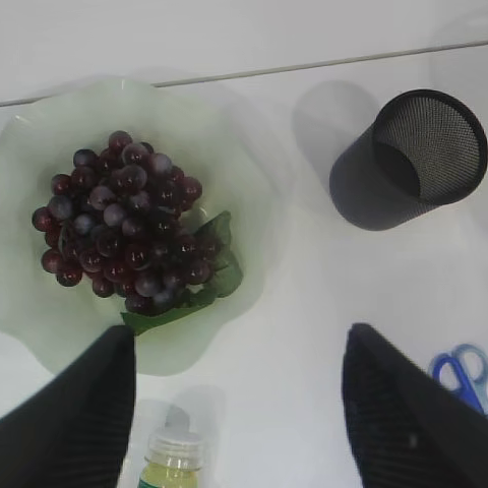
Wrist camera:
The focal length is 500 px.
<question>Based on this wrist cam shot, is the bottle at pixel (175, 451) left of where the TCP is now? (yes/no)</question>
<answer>yes</answer>
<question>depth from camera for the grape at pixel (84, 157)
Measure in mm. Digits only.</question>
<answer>377</answer>
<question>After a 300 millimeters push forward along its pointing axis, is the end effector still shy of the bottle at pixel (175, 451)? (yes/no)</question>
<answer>no</answer>
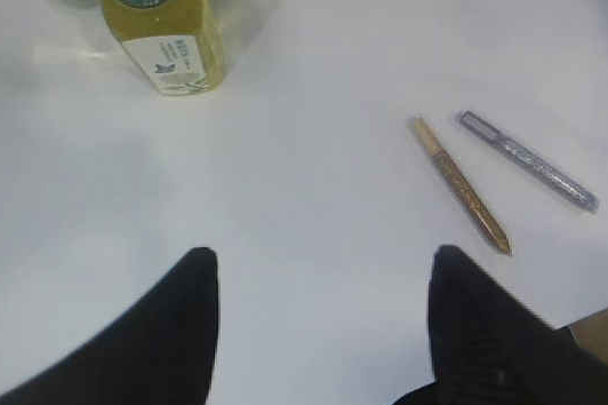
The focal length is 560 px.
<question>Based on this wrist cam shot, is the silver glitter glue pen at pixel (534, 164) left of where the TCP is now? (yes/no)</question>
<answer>no</answer>
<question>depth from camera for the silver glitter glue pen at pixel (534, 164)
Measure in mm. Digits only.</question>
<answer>459</answer>
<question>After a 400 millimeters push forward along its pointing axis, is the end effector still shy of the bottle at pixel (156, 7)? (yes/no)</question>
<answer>no</answer>
